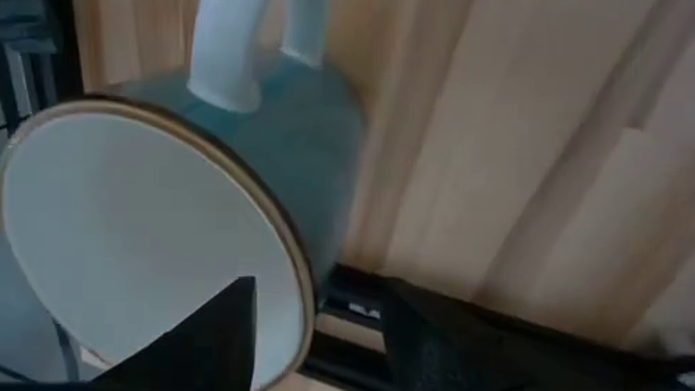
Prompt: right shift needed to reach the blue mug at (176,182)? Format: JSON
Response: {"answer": false}

